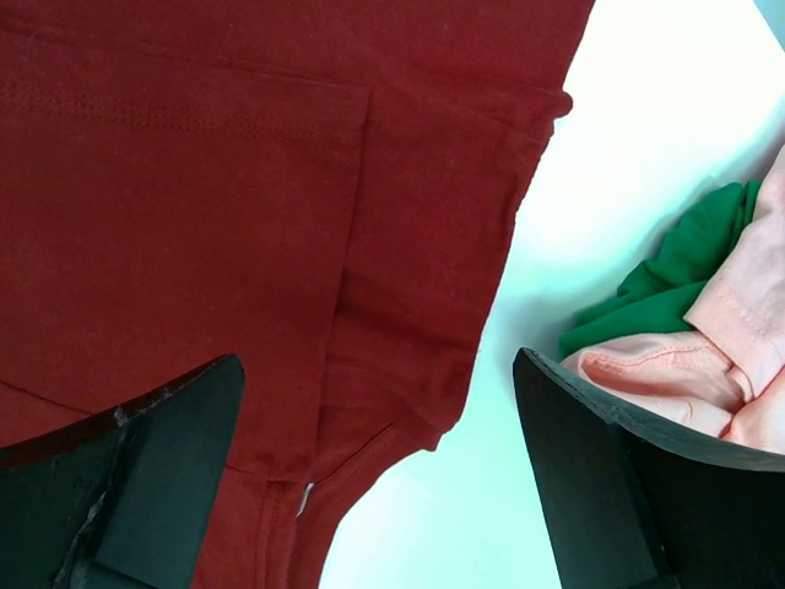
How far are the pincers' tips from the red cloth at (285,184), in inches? approx 3.9in
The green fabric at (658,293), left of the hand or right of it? It's right for the green fabric at (658,293).
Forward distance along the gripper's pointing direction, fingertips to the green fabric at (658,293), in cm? Around 7.9cm to go.
